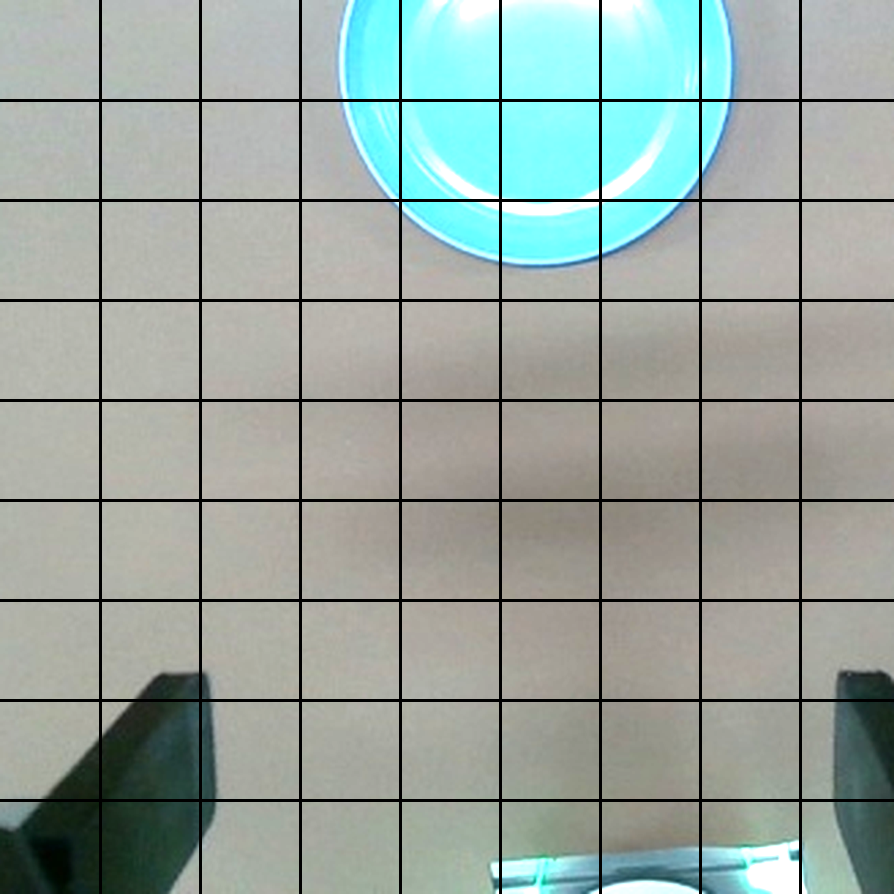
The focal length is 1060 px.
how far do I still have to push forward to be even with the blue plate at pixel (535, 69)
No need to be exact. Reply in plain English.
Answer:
Around 401 mm to go.
